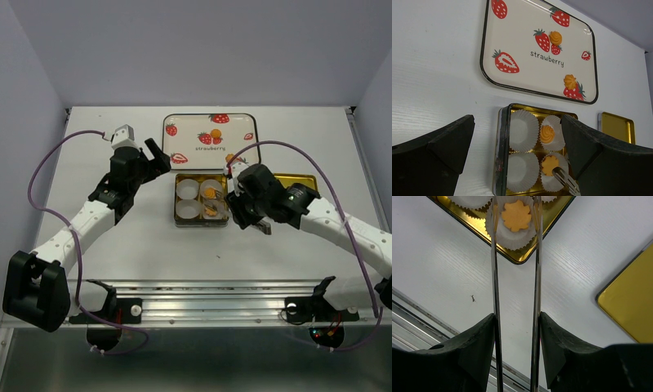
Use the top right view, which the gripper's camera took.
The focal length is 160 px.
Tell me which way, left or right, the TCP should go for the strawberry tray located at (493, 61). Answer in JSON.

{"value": "left"}

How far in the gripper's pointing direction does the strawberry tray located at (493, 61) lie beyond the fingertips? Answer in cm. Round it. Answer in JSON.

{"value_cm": 19}

